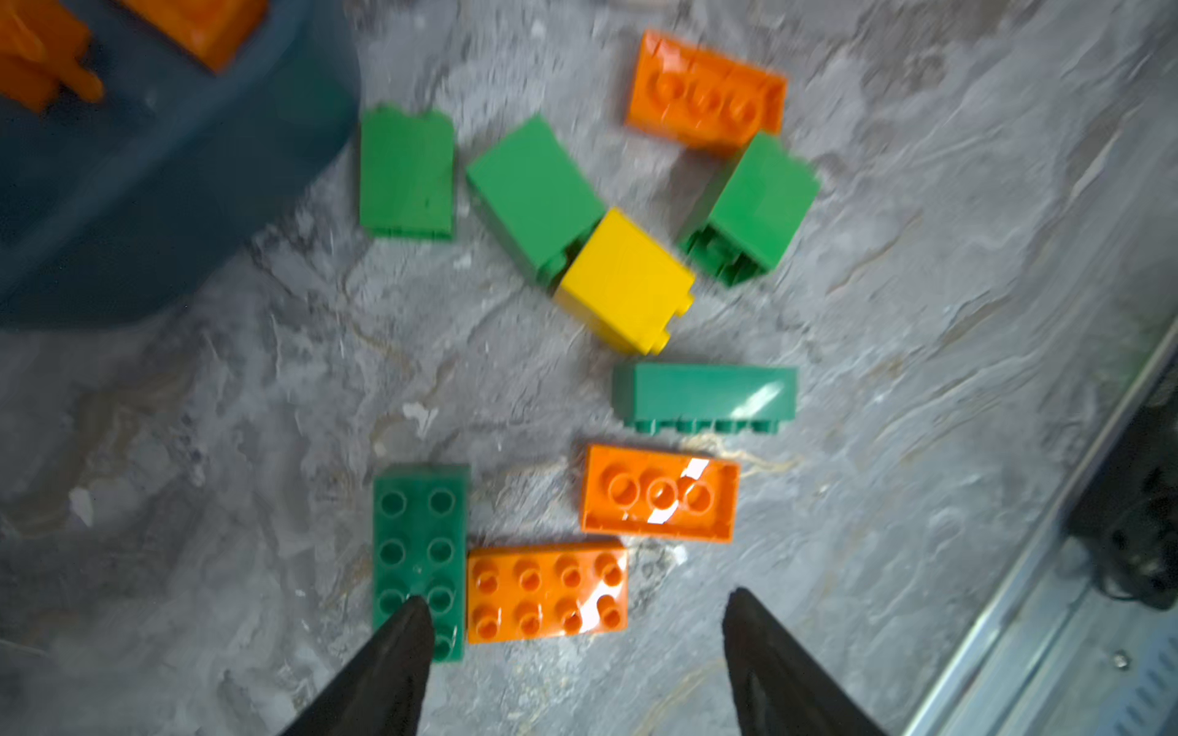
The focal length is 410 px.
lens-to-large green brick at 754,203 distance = 152 mm
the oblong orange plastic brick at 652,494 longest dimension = 64 mm
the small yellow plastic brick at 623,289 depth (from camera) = 145 mm
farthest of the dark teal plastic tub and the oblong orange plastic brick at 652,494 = the oblong orange plastic brick
